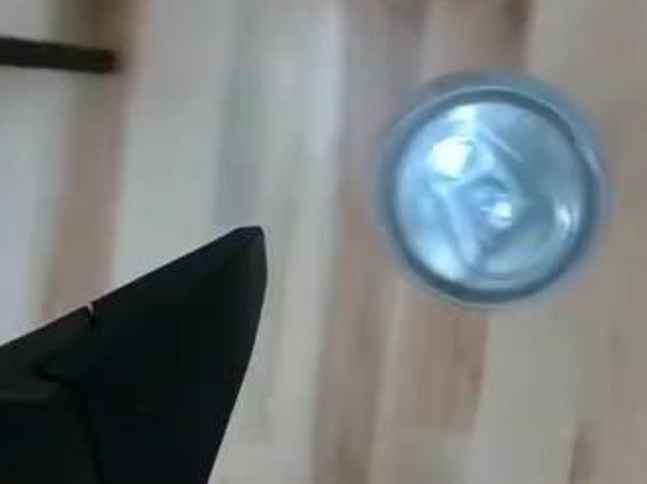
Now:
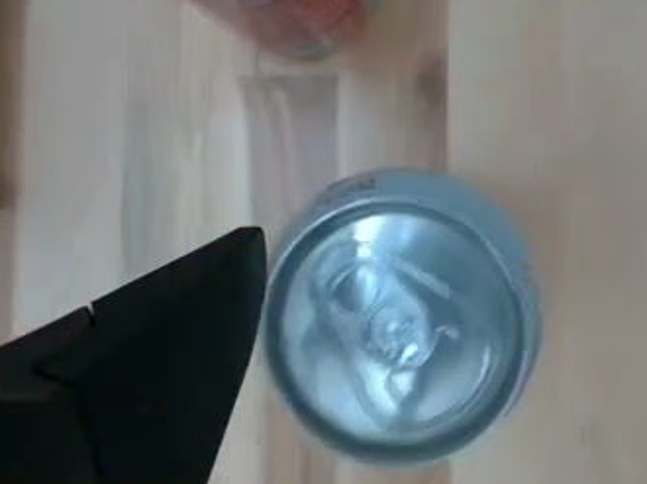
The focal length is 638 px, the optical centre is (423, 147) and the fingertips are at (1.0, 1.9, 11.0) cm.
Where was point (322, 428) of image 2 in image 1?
[416, 264]
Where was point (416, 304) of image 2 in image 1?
[511, 179]
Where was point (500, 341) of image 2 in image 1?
[574, 217]
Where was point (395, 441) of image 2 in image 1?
[472, 285]
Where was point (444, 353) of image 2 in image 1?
[527, 221]
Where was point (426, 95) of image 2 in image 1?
[510, 16]
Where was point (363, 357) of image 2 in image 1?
[457, 218]
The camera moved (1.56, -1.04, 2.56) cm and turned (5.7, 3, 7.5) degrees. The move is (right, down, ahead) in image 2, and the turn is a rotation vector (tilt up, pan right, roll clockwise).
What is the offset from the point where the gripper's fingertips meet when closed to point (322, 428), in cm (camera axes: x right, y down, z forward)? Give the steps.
Same point in image 1: (416, 264)
Lens distortion: small
Corrected for the turn = (416, 264) rotated by (-5.7, -3, -7.5) degrees = (402, 333)
Parallax in y = 333 − 428 = -95 px
Pixels from centre = 333 − 147 = 186 px
Depth = (focal length × move down − pixels from centre × move ahead) ÷ parallax = (638 × (-1.04) − 186 × 2.56) ÷ (-95) = (-663.52 − 476.16) ÷ (-95) = -1139.68 ÷ (-95) = 12.0 cm
Right of the camera = (x − centre x) × depth ÷ focal length = (322 − 423) × 12.0 ÷ 638 = -1.9 cm
Down from the camera = (y − centre y) × depth ÷ focal length = (428 − 147) × 12.0 ÷ 638 = 5.3 cm
Offset = (right, down, depth) − fingertips = (-1.9, 5.3, 12.0) − (1.0, 1.9, 11.0) = (-2.9, 3.4, 1.0) cm
Between the fingers? no
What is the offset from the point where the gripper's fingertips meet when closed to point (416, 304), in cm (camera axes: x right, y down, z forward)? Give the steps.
Same point in image 1: (511, 179)
Lens distortion: small
Corrected for the turn = (511, 179) rotated by (-5.7, -3, -7.5) degrees = (485, 233)
Parallax in y = 233 − 304 = -71 px
Pixels from centre = 233 − 147 = 86 px
Depth = (focal length × move down − pixels from centre × move ahead) ÷ parallax = (638 × (-1.04) − 86 × 2.56) ÷ (-71) = (-663.52 − 220.16) ÷ (-71) = -883.68 ÷ (-71) = 12.4 cm
Right of the camera = (x − centre x) × depth ÷ focal length = (416 − 423) × 12.4 ÷ 638 = -0.1 cm
Down from the camera = (y − centre y) × depth ÷ focal length = (304 − 147) × 12.4 ÷ 638 = 3.1 cm
Offset = (right, down, depth) − fingertips = (-0.1, 3.1, 12.4) − (1.0, 1.9, 11.0) = (-1.1, 1.2, 1.4) cm
Between the fingers? maybe
